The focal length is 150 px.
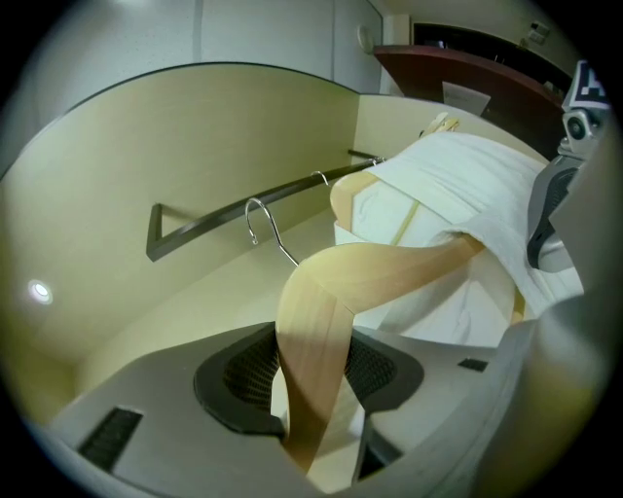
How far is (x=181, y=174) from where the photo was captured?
0.262 meters

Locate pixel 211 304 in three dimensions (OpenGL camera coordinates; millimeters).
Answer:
(-293, -171, -377)

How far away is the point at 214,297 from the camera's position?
395 millimetres

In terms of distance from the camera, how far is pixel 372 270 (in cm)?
8.7

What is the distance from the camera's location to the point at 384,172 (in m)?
0.241

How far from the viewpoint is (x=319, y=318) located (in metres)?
0.080

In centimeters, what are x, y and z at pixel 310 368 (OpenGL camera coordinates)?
(0.0, -7.0, -7.1)

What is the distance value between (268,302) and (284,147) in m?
0.483

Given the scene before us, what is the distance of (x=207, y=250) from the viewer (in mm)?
423

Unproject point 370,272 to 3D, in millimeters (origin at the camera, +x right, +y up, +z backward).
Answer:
(38, -16, -87)

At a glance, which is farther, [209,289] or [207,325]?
[209,289]

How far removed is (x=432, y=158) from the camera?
19.8 centimetres

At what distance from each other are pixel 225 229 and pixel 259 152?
0.847 ft

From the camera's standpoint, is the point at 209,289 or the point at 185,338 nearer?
the point at 185,338

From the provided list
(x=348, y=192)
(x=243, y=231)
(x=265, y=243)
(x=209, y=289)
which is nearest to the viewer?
(x=348, y=192)

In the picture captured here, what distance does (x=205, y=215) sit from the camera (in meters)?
0.200

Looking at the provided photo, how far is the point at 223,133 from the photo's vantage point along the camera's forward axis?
0.277 meters

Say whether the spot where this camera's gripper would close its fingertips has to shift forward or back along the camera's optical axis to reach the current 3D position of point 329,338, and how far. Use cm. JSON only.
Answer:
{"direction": "back", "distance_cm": 3.3}

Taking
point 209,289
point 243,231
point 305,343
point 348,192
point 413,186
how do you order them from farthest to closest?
point 243,231, point 209,289, point 348,192, point 413,186, point 305,343

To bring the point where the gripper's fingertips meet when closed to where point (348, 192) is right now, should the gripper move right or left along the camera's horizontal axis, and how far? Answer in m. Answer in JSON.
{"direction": "right", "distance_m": 0.069}

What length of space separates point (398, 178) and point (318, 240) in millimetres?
394

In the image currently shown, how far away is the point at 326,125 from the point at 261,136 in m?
0.281

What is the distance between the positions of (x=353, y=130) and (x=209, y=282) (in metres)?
0.879

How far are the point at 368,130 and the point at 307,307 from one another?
784 millimetres

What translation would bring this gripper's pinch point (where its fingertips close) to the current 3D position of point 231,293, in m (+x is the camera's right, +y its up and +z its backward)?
(-0.249, -0.086, -0.300)

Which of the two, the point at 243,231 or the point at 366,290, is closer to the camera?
the point at 366,290

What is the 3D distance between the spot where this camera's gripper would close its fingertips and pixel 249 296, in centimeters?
36.4
